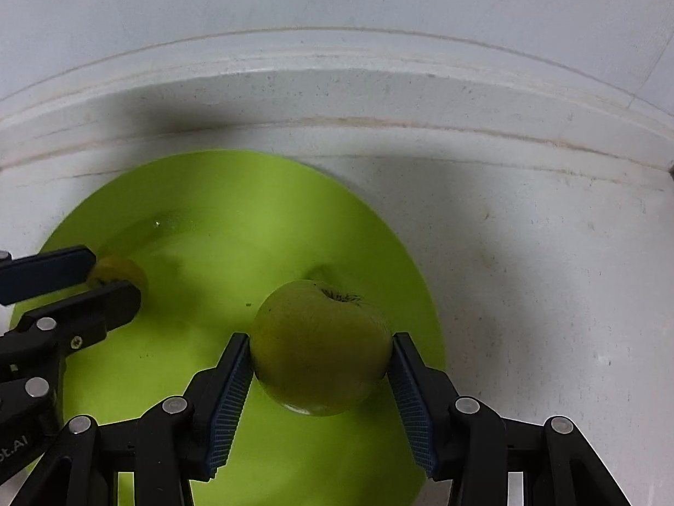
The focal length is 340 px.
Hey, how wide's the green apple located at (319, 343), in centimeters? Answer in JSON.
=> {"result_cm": 4.6}
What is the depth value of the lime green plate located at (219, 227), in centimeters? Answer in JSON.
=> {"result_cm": 16.5}
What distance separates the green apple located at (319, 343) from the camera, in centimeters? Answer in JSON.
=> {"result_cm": 9.8}
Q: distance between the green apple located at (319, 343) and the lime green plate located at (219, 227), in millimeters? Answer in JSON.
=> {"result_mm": 93}
